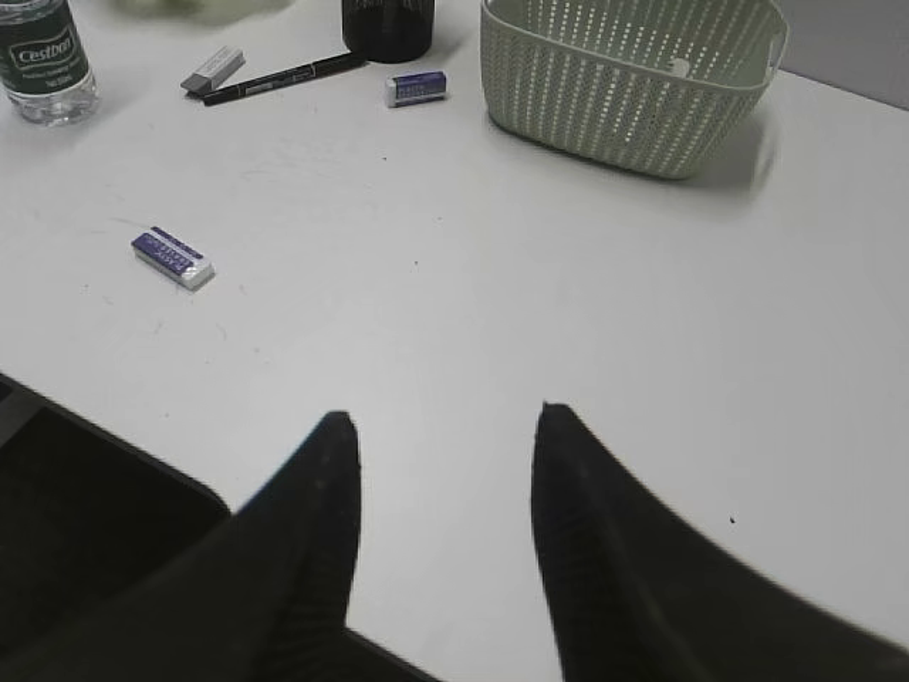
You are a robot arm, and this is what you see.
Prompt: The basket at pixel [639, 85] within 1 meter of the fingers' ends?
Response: yes

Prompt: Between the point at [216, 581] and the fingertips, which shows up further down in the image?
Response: the point at [216, 581]

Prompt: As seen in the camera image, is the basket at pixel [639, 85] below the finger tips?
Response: no

